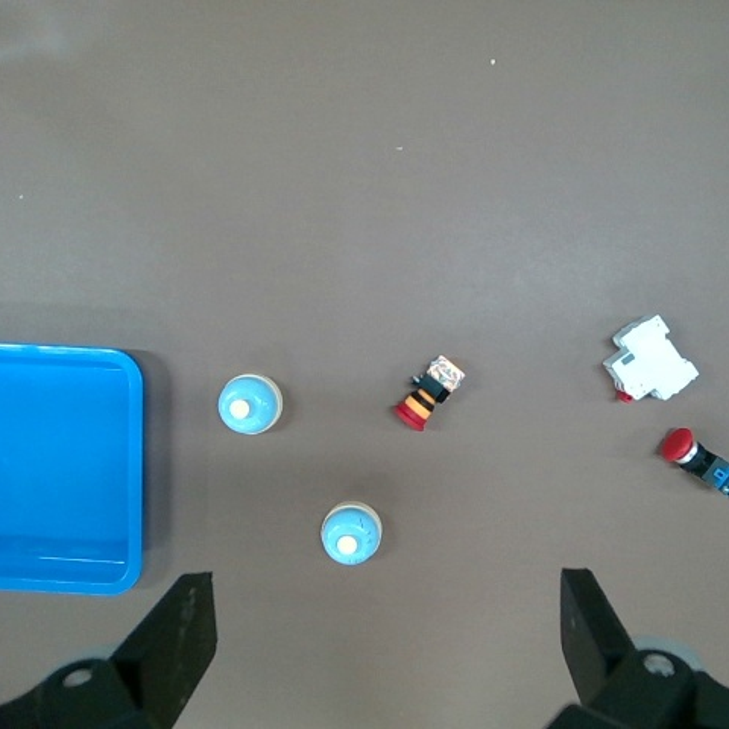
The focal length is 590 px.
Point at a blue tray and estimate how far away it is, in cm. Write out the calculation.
Location: (38, 424)
Endpoints: (39, 347), (39, 590)
Apparent span = 590 - 347 = 243 px
Physical span ≈ 26.0 cm
Depth = focal length × physical span / apparent span = 590 × 26.0 / 243 = 63.1 cm
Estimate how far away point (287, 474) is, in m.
0.63
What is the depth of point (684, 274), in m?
0.60
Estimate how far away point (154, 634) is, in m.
0.12
